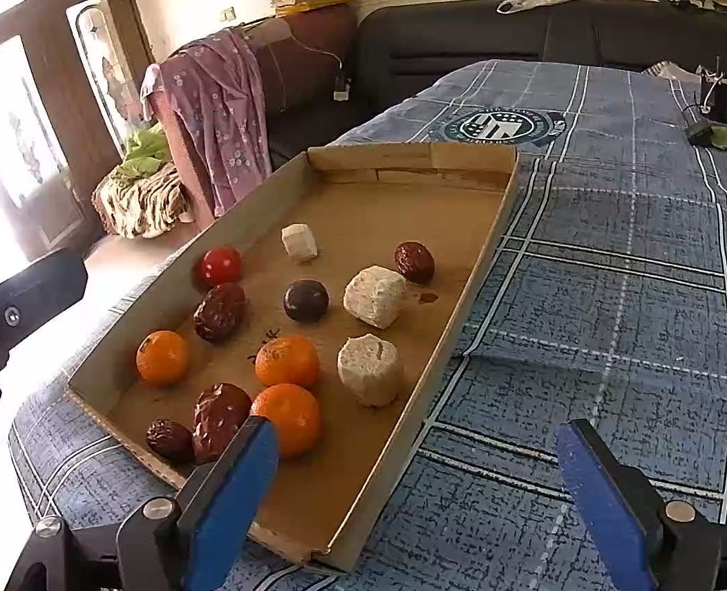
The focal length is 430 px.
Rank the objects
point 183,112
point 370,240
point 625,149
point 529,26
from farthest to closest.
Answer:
point 183,112 → point 529,26 → point 625,149 → point 370,240

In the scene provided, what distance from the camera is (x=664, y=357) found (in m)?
0.17

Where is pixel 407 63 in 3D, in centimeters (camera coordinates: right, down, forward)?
(14.6, -89.5, 146.2)

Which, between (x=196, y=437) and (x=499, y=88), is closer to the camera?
(x=196, y=437)

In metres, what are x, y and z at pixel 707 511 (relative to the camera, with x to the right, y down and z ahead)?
(0.135, 0.087, 0.111)

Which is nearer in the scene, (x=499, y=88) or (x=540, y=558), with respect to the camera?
(x=540, y=558)

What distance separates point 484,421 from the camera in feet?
0.59

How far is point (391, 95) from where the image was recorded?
5.062 ft

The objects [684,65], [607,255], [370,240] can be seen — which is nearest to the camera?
[607,255]

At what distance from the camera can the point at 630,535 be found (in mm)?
57

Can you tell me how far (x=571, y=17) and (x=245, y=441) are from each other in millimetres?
1471

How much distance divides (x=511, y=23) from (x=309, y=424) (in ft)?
4.80

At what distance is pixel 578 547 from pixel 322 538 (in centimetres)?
10.2

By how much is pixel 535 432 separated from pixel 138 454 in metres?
0.18

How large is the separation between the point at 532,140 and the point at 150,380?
1.314 feet

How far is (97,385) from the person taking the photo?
233mm

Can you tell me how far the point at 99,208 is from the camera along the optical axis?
239.8cm

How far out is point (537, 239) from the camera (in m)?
0.27

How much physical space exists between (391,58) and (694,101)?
1.31 meters

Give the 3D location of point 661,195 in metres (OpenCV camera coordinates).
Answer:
(0.233, -0.083, 0.270)

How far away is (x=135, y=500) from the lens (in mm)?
170

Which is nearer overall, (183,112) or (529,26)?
(529,26)

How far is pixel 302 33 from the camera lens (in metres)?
1.50
